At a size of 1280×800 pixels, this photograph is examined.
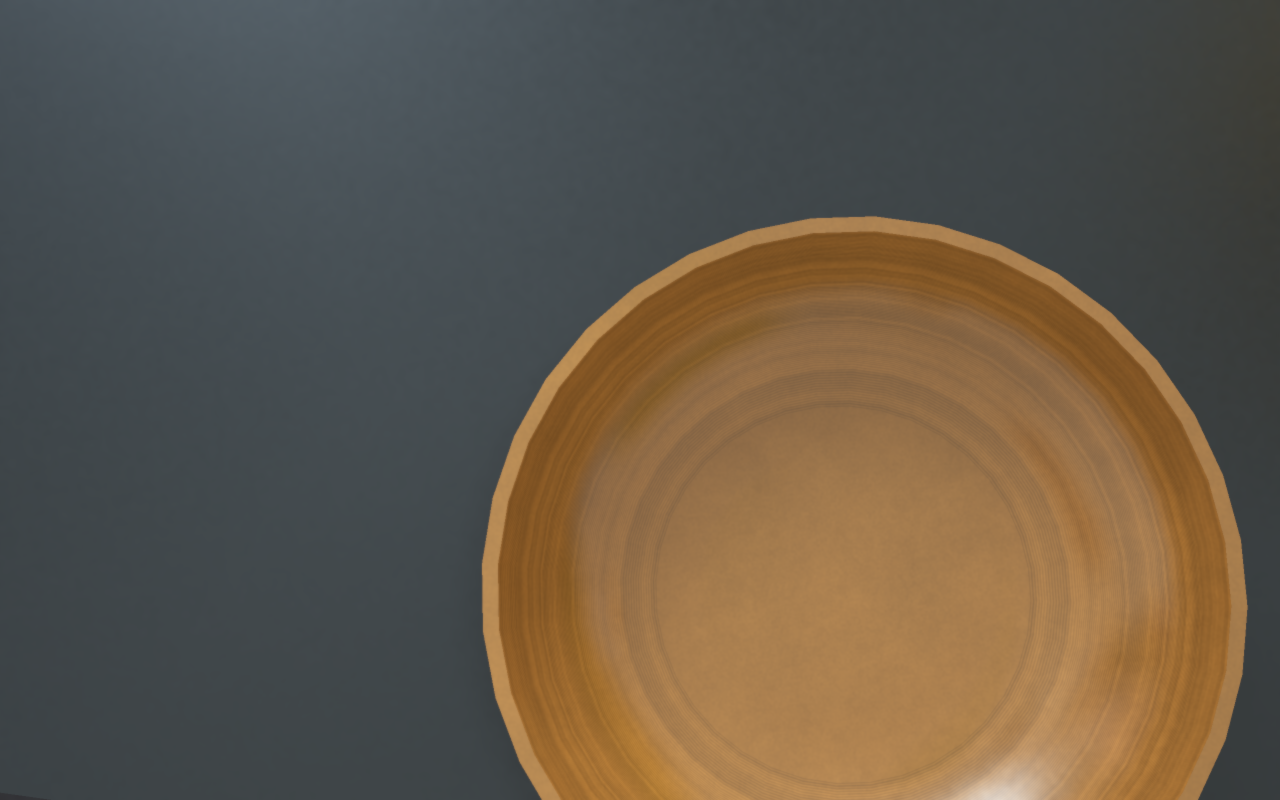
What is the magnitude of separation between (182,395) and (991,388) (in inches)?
6.76

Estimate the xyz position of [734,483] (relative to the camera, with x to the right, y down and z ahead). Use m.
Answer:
(0.020, 0.018, 0.307)

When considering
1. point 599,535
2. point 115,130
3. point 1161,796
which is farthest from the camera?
point 115,130

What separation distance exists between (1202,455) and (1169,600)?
30mm

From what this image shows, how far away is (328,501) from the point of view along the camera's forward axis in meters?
0.31

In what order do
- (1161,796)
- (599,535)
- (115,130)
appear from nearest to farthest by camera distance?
(1161,796)
(599,535)
(115,130)

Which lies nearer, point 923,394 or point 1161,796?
point 1161,796

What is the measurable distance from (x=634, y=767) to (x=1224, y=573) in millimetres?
119

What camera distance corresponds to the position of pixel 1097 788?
0.28 metres

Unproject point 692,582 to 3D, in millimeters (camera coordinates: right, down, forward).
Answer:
(11, 38, 304)

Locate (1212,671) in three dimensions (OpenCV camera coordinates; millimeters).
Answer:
(108, 51, 275)

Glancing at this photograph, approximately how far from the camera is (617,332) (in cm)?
28.6

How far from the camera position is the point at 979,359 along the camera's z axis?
302mm

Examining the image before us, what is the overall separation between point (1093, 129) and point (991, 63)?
2.7cm

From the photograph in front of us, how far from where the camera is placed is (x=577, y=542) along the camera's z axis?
0.970 ft

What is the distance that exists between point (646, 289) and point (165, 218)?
0.371ft

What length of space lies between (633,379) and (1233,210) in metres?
0.14

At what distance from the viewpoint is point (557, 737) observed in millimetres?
280

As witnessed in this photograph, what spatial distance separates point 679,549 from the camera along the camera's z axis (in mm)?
305

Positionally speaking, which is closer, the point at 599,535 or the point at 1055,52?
the point at 599,535

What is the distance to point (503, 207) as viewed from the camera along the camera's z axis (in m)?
0.32

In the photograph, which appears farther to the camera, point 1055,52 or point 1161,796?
point 1055,52

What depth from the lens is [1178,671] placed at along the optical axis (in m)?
0.28
